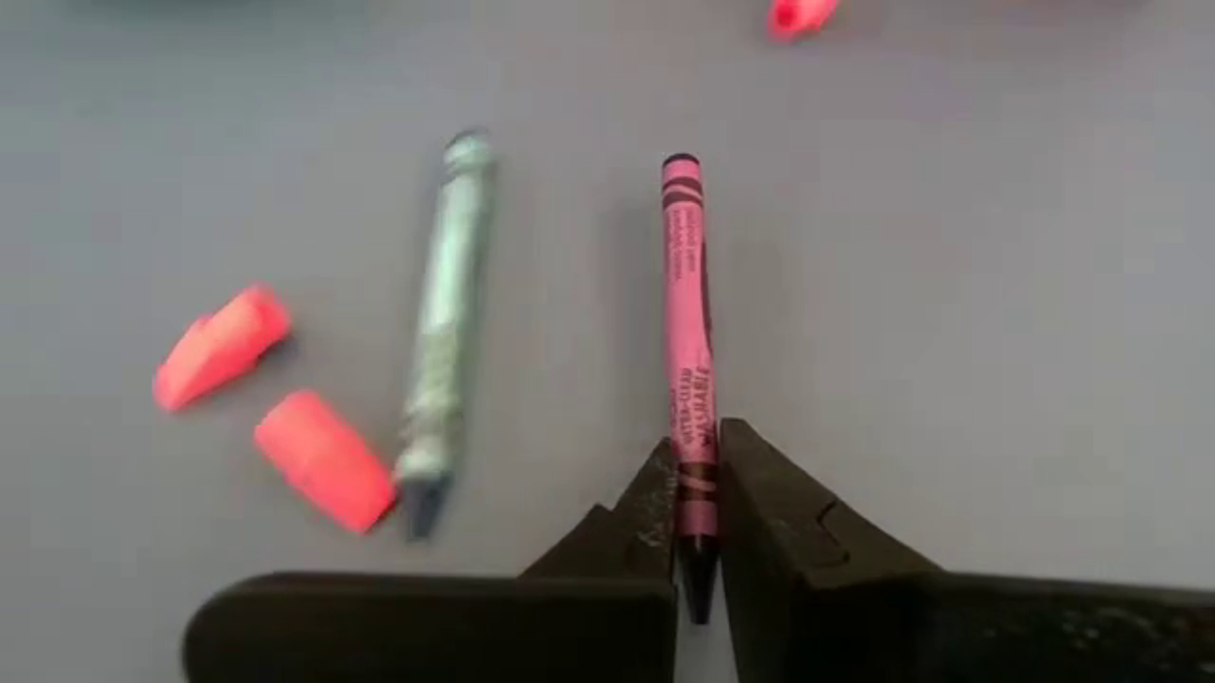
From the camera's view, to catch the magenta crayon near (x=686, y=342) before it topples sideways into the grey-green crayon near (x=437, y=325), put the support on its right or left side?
left
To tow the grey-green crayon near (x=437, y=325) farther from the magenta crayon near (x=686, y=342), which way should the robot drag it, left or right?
left
